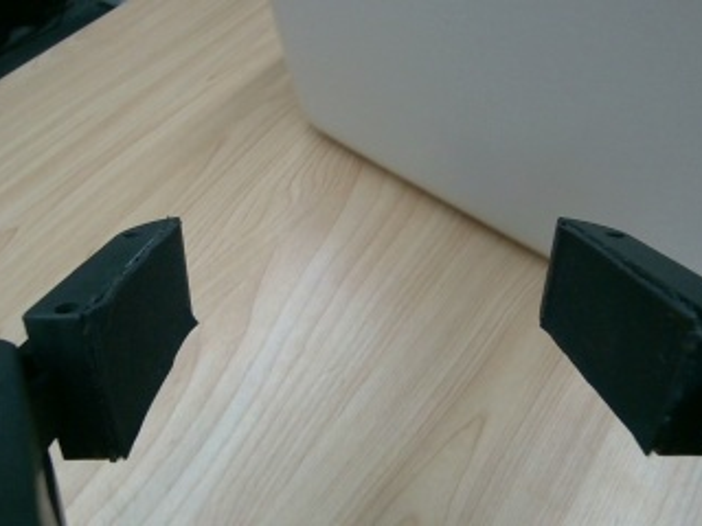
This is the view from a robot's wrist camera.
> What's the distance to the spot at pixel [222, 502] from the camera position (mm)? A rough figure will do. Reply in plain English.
The spot at pixel [222, 502] lies at roughly 194 mm from the camera.
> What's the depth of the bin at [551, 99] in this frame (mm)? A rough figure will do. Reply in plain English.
The range from the camera to the bin at [551, 99] is 177 mm.
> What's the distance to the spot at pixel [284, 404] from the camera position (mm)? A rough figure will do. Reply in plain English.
Measured from the camera, the spot at pixel [284, 404] is 215 mm away.
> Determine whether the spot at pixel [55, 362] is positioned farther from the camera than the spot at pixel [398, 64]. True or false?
false
